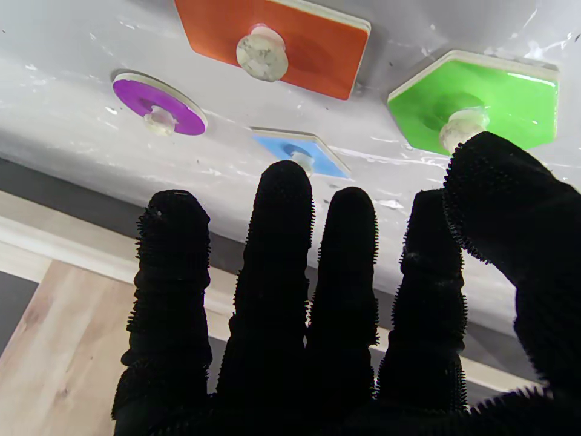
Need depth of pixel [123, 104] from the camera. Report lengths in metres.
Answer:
roughly 0.18 m
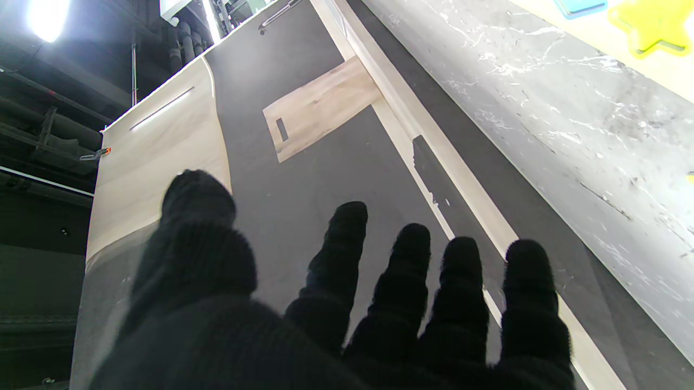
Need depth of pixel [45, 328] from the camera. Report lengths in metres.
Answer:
roughly 1.61 m
